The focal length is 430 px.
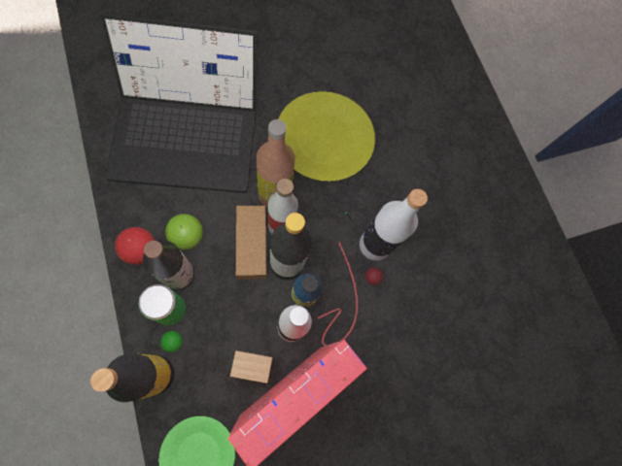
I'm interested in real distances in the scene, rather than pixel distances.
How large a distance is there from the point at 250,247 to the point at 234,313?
14.7 cm

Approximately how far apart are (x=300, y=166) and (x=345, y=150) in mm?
124

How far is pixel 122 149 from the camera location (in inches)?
39.64

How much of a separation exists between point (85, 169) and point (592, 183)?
2.14m

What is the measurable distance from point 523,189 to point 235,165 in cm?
71.9

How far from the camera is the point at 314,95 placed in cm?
108.9

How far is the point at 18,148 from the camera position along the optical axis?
5.585 ft

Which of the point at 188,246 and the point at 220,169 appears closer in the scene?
the point at 188,246

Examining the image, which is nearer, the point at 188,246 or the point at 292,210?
the point at 292,210

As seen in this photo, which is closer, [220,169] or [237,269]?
[237,269]

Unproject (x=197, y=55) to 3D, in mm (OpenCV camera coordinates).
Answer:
(-251, -393, 960)

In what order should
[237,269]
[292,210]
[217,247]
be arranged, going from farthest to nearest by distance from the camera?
[217,247] → [237,269] → [292,210]

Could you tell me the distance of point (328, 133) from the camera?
108.1 cm

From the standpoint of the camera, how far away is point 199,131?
40.93 inches

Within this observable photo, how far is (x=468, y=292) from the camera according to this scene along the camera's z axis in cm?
100.1

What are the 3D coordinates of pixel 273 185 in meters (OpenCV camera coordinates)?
(-0.076, -0.096, 0.884)

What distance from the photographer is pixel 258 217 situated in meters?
0.95

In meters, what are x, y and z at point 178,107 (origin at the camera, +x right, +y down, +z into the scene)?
(-0.323, -0.306, 1.053)

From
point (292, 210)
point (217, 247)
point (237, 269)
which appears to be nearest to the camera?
point (292, 210)

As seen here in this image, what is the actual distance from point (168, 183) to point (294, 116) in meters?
0.35

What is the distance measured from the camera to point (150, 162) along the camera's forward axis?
3.295ft

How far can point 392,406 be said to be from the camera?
0.91 meters

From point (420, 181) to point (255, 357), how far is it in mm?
579
